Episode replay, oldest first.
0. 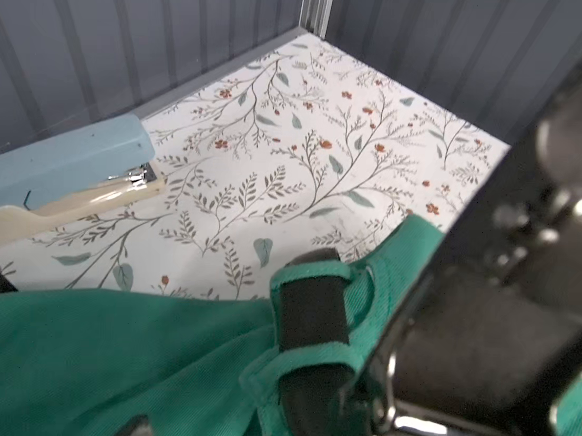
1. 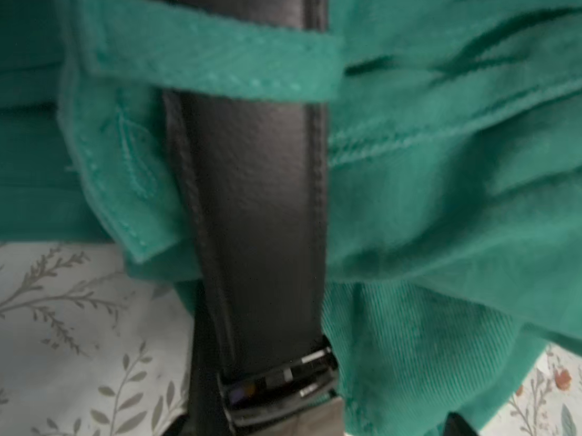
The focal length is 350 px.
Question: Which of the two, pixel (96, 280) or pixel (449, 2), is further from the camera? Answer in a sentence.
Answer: Pixel (96, 280), it's more distant.

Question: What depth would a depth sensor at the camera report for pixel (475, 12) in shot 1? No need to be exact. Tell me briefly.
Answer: 0.08 m or so.

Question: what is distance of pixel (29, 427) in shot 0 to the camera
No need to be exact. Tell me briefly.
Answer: 0.21 m.

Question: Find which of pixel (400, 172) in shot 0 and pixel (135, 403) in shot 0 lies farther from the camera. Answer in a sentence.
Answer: My answer is pixel (400, 172) in shot 0.

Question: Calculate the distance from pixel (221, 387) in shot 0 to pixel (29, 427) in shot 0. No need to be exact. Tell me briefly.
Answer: roughly 0.11 m

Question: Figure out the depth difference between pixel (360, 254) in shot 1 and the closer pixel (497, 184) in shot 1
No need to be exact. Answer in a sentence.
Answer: It's 0.02 m deeper.

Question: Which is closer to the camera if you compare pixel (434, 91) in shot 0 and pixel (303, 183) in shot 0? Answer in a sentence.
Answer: Pixel (303, 183) in shot 0 sits closer.

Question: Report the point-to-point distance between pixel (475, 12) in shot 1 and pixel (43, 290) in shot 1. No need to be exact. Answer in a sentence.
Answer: It comes to 0.17 m.

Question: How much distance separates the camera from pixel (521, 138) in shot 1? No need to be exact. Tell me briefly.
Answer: 0.07 m.

